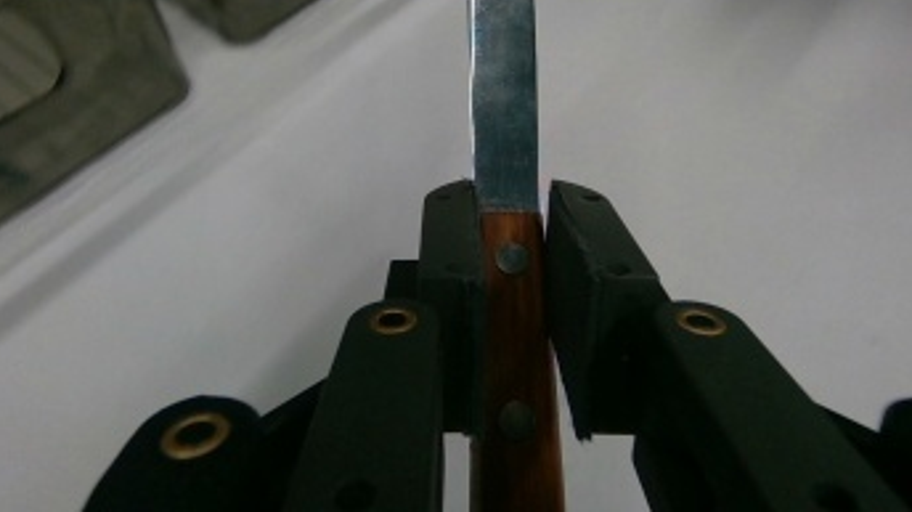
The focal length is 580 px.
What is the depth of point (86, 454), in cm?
14.2
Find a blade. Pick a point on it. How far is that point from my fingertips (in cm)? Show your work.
Where the fingertips would meet: at (510, 231), depth: about 11.4 cm
Blade: at (502, 14), depth: about 10.4 cm
Forward = object depth - fingertip depth = 10.4 - 11.4 = -1.0 cm
Right of the fingertips: about -0.2 cm
Down from the fingertips: about -4.0 cm
Total distance = sqrt(forward^2 + right^2 + down^2) = sqrt((-1.0)^2 + (-0.2)^2 + (-4.0)^2) = 4.1 cm
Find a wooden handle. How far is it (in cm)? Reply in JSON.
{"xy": [518, 465], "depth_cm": 7.9}
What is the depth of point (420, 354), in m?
0.064
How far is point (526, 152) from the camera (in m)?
0.099
